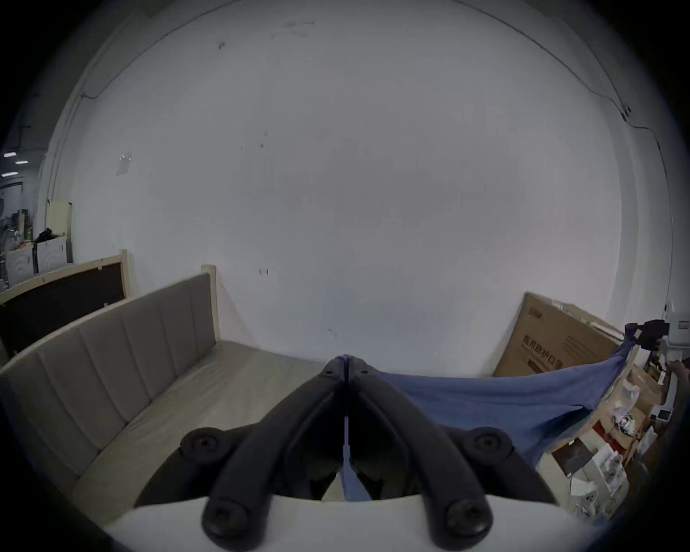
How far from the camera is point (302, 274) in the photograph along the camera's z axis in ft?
2.673

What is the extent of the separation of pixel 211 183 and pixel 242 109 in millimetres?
388

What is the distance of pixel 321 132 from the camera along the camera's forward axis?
0.683 m

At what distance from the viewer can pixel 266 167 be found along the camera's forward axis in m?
0.727

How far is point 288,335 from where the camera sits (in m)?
0.881

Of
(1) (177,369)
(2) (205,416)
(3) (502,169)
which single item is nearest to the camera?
(2) (205,416)

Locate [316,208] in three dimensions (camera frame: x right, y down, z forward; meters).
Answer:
(-0.110, -0.266, 0.754)

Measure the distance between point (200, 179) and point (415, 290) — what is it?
1114 millimetres

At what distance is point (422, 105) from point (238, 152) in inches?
32.34

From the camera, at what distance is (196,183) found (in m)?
0.752

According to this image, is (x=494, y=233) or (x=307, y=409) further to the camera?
(x=494, y=233)

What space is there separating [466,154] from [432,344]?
84.9cm

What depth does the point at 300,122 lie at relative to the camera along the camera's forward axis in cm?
67.5

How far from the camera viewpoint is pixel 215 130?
0.687 meters

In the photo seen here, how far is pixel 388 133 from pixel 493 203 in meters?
0.531

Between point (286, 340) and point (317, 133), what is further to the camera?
point (286, 340)

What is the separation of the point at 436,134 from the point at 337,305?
32.48 inches

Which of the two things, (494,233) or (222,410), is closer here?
(222,410)

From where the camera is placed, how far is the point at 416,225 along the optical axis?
742 mm

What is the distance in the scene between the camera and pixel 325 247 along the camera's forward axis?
2.577 feet

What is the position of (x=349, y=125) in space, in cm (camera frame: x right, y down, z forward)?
(1.5, -60.5, 67.0)

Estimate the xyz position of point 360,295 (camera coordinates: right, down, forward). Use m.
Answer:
(0.060, 0.074, 0.817)

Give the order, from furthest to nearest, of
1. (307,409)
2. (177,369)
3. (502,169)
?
(502,169)
(177,369)
(307,409)
